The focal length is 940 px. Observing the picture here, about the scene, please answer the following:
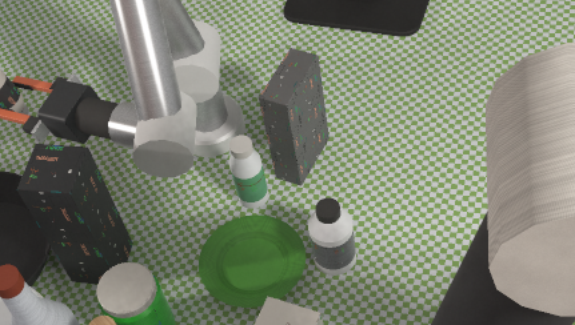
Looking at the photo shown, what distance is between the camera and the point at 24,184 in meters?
1.10

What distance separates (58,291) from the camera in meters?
1.26

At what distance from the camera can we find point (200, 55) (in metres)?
1.24

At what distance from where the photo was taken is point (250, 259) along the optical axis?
1249 mm

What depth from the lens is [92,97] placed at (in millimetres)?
1236

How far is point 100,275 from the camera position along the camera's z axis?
4.041 feet
